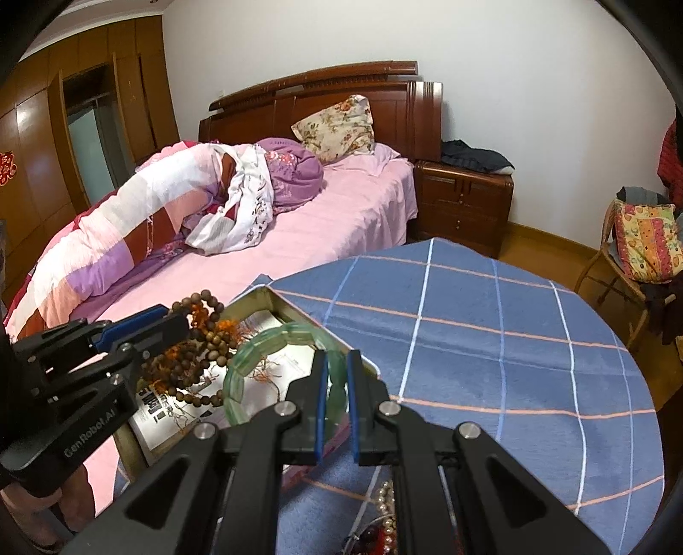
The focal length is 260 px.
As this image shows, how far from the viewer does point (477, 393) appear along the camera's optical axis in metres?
0.186

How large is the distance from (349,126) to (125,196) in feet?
3.657

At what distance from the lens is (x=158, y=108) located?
1776mm

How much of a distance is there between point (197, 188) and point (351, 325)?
0.695 metres

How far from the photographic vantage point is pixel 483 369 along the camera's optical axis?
0.661ft

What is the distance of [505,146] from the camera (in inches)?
45.49

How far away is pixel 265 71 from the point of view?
4.701 ft

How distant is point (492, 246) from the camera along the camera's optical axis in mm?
1222

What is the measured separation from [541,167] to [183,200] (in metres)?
1.864

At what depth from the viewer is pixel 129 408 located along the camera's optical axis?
0.249 ft

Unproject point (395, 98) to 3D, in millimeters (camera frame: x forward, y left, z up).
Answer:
(1123, -343, 1062)

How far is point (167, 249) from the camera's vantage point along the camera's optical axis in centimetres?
69.6

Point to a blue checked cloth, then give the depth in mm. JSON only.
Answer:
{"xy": [491, 342], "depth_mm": 220}

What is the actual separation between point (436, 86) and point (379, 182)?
2.417 ft

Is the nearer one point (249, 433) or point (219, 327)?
point (249, 433)

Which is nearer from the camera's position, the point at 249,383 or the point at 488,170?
the point at 249,383

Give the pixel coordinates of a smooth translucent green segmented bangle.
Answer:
(273,342)

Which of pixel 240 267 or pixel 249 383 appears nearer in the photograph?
pixel 249 383

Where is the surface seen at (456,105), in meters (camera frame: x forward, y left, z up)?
(1.141, -0.742, 1.119)
